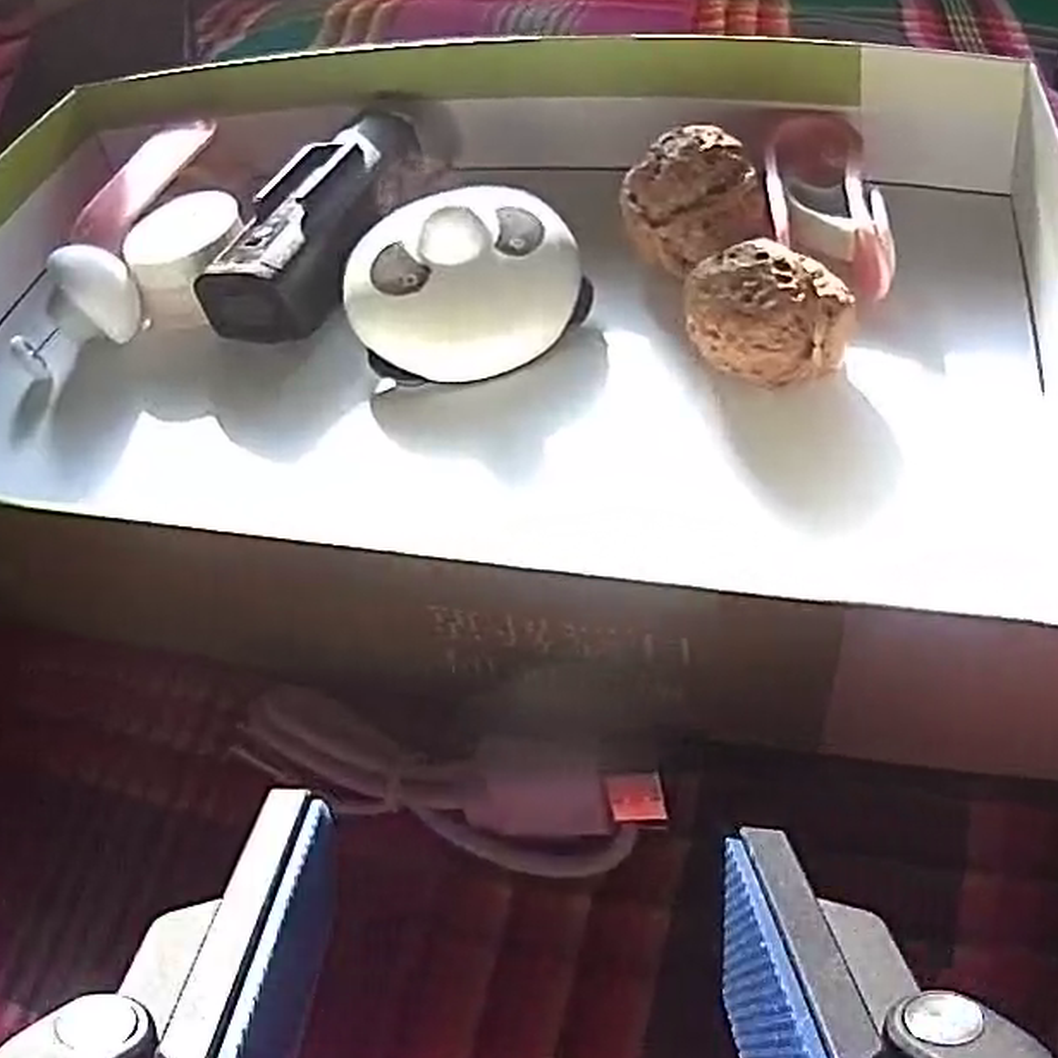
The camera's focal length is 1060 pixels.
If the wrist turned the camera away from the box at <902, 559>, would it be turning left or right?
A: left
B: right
A: left
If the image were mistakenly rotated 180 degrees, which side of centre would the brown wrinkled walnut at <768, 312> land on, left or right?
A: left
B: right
A: left
